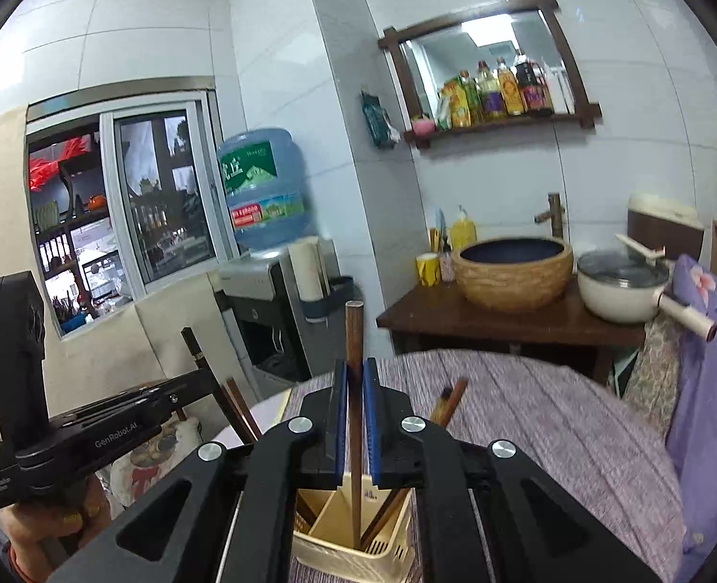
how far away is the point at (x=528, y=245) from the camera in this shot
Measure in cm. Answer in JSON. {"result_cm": 86.5}
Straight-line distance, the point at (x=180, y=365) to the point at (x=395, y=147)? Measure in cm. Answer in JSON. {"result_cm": 111.3}
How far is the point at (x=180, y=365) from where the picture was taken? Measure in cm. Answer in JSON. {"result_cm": 87.3}
